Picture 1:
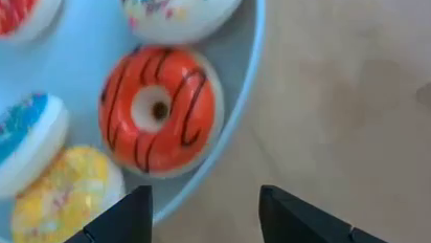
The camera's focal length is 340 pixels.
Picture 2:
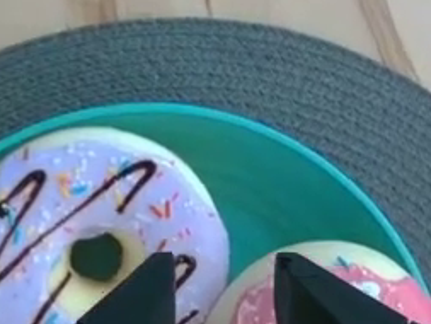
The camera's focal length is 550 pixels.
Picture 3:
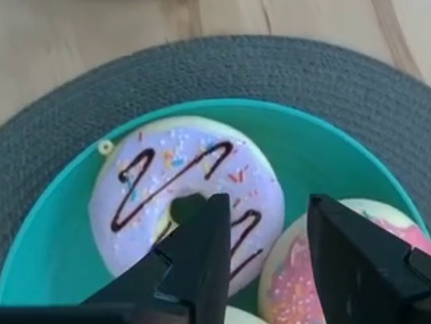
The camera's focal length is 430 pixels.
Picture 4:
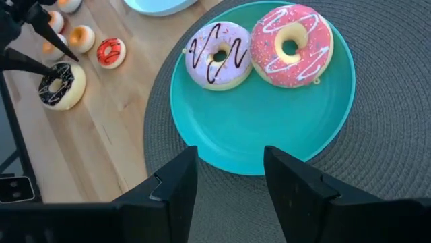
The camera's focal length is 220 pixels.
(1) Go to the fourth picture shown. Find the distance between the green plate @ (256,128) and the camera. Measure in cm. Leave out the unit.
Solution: 24.8
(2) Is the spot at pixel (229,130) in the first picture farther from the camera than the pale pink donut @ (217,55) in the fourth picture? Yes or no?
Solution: no
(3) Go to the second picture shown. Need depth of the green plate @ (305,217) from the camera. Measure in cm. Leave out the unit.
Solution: 19.9
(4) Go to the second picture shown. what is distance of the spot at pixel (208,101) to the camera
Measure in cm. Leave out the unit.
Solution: 21.6
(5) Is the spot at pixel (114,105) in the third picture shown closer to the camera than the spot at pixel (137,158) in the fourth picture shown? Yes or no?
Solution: yes
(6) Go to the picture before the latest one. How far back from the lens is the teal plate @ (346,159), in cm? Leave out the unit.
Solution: 20.4
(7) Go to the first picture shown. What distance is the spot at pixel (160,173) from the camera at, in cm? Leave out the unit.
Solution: 12.1
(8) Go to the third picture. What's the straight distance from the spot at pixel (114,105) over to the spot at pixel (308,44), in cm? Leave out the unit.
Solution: 10.8
